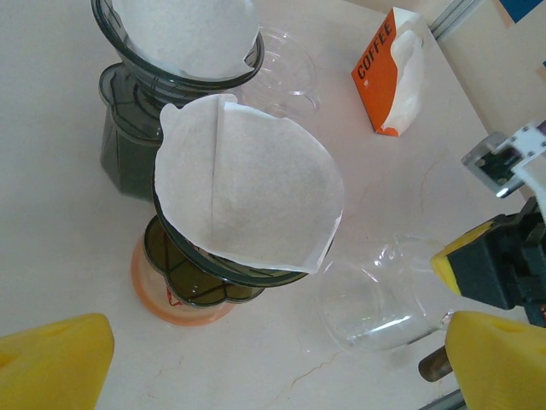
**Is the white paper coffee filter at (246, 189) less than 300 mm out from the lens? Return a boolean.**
True

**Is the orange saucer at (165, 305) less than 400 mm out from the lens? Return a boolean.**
True

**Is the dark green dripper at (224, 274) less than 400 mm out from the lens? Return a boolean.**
True

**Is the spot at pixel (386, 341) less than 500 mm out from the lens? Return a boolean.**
True

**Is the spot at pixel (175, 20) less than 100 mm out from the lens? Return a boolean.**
False

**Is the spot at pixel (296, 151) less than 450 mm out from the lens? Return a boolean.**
True

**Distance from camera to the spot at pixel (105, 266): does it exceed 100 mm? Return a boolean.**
True

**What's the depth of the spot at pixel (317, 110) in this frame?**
496 mm

